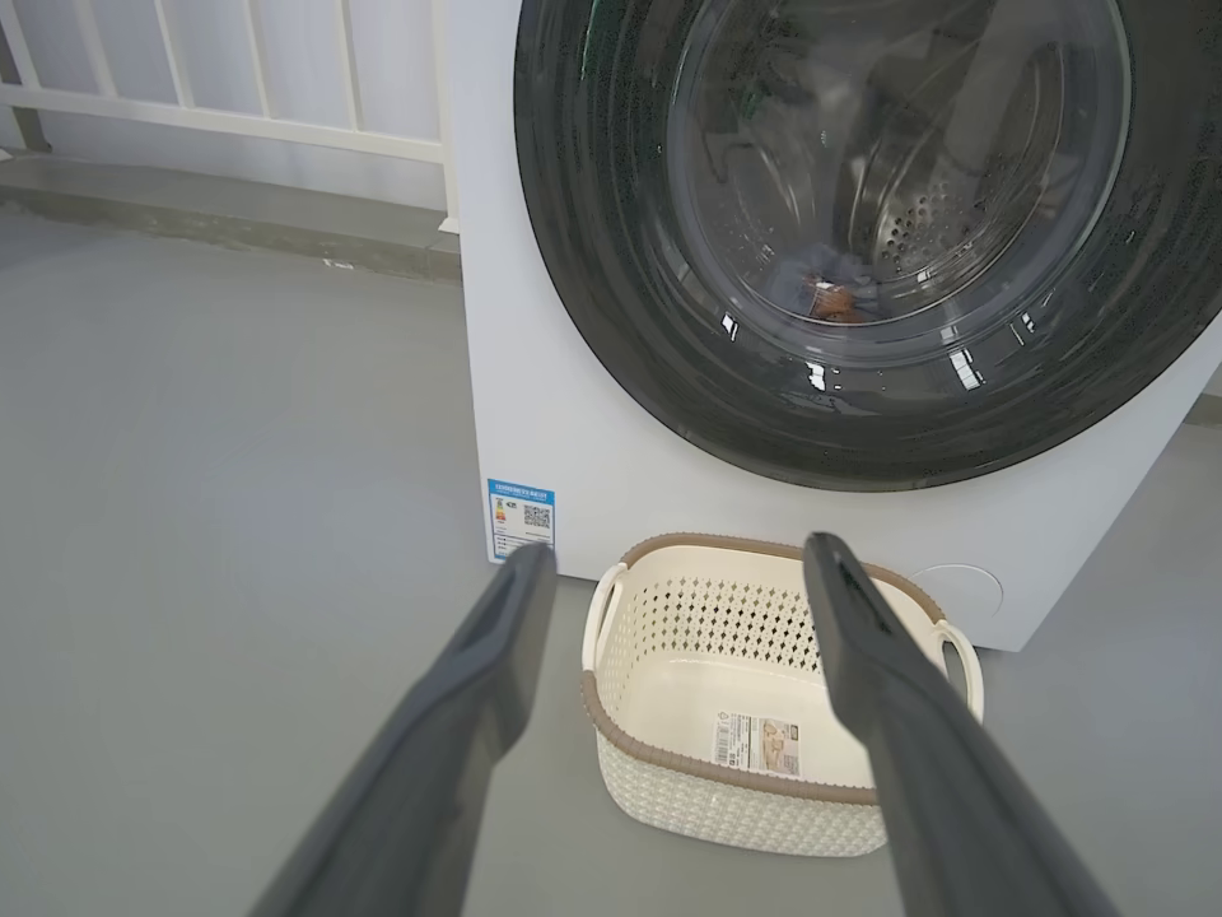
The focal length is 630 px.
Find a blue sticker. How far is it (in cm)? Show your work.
Location: (518, 517)
Edge pixels: (489, 519), (555, 519)
Span in pixels = 555 - 489 = 66 px
True span ≈ 6.8 cm
Depth = focal length · true span / span in pixels = 630 · 6.8 / 66 = 64.9 cm
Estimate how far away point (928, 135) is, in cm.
41.8
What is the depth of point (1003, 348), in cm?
44.9
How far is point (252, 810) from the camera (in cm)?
45.0
